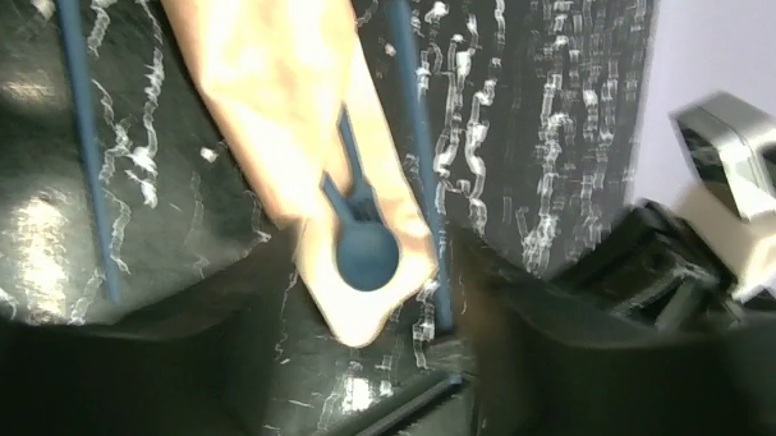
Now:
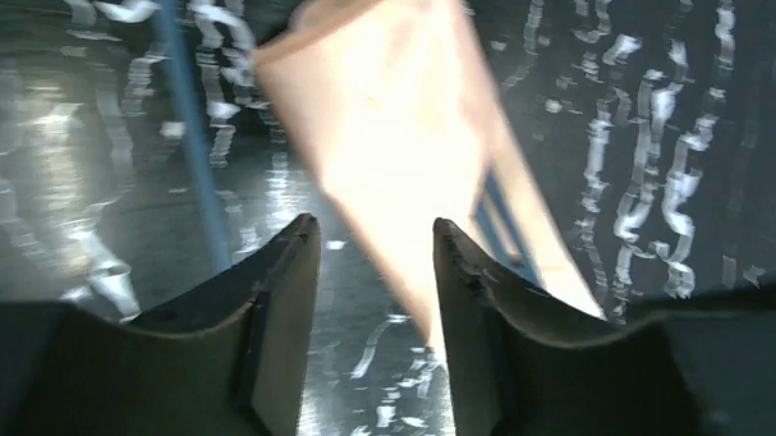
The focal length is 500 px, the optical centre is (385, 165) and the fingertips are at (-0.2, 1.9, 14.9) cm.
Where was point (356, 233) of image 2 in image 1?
[229, 140]
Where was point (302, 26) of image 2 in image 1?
out of view
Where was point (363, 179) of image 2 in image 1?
[243, 79]
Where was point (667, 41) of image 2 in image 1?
[465, 13]
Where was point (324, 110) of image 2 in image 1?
[211, 4]
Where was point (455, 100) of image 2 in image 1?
[327, 18]
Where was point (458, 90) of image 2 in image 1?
[329, 9]
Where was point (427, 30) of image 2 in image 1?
out of view
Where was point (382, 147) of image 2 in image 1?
[262, 50]
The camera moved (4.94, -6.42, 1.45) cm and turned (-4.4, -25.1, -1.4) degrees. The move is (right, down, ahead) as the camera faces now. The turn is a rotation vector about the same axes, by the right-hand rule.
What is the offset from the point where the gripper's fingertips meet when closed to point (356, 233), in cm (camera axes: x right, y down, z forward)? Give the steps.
In image 1: (229, 140)
Lens distortion: small
Corrected for the turn = (229, 140) rotated by (4.4, 25.1, 1.4) degrees = (454, 101)
Disparity in y = 101 − 233 = -132 px
Pixels from centre = 101 − 165 = -64 px
Depth = (focal length × move down − pixels from centre × move ahead) ÷ disparity = (500 × (-6.42) − (-64) × 1.45) ÷ (-132) = (-3210 − (-92.8)) ÷ (-132) = -3117.2 ÷ (-132) = 23.6 cm
Right of the camera = (x − centre x) × depth ÷ focal length = (356 − 385) × 23.6 ÷ 500 = -1.4 cm
Down from the camera = (y − centre y) × depth ÷ focal length = (233 − 165) × 23.6 ÷ 500 = 3.2 cm
Offset = (right, down, depth) − fingertips = (-1.4, 3.2, 23.6) − (-0.2, 1.9, 14.9) = (-1.2, 1.3, 8.7) cm
Between the fingers? no
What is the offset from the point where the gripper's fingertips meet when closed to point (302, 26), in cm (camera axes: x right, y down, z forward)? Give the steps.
In image 1: out of view, so can't triangulate
Estimated depth ≈ 20.1 cm
Right of the camera = (x − centre x) × depth ÷ focal length = (302 − 385) × 20.1 ÷ 500 = -3.3 cm
Down from the camera = (y − centre y) × depth ÷ focal length = (26 − 165) × 20.1 ÷ 500 = -5.6 cm
Offset = (right, down, depth) − fingertips = (-3.3, -5.6, 20.1) − (-0.2, 1.9, 14.9) = (-3.1, -7.5, 5.2) cm
Between the fingers? no
